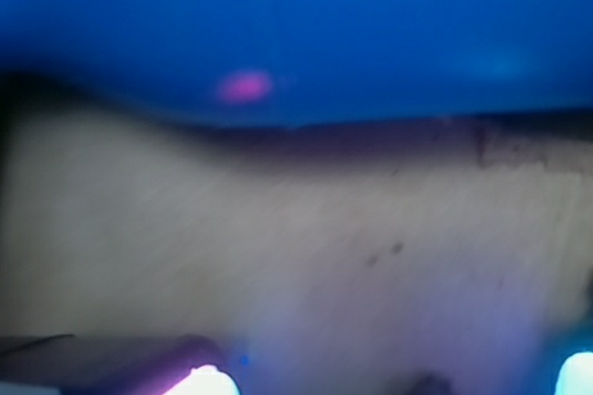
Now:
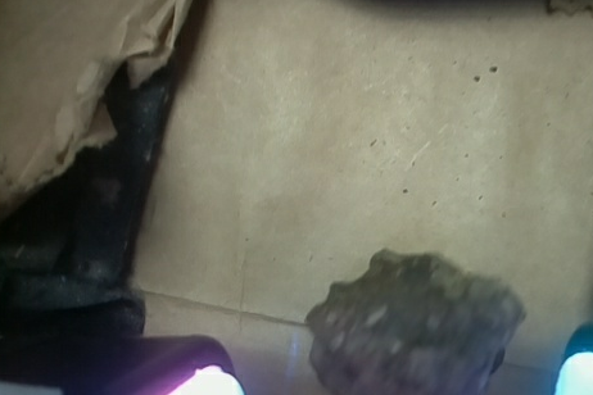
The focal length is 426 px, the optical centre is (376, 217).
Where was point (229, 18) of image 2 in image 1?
[29, 172]
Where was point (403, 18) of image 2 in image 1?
[270, 173]
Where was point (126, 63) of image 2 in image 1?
out of view
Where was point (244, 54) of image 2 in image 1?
[50, 224]
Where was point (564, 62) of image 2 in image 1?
[498, 237]
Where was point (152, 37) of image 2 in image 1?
out of view
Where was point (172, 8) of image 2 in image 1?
out of view
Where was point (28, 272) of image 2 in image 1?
out of view
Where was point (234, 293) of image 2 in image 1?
out of view
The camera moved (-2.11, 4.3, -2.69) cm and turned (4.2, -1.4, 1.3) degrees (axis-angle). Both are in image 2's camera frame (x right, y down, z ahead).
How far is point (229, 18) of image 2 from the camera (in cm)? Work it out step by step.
In image 1: (29, 172)
Lens distortion: too large to triangulate
Depth by eye ≈ 9.2 cm
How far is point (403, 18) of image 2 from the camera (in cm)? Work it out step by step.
In image 1: (270, 173)
Lens distortion: small
Corrected for the turn = (270, 173) rotated by (-4.2, 1.4, -1.3) degrees = (281, 207)
Parallax in y = 207 − 18 = 189 px
Pixels from centre = 207 − 217 = -10 px
Depth = (focal length × move down − pixels from centre × move ahead) ÷ parallax = (426 × 4.3 − (-10) × (-2.69)) ÷ 189 = (1831.8 − 26.9) ÷ 189 = 1804.9 ÷ 189 = 9.5 cm
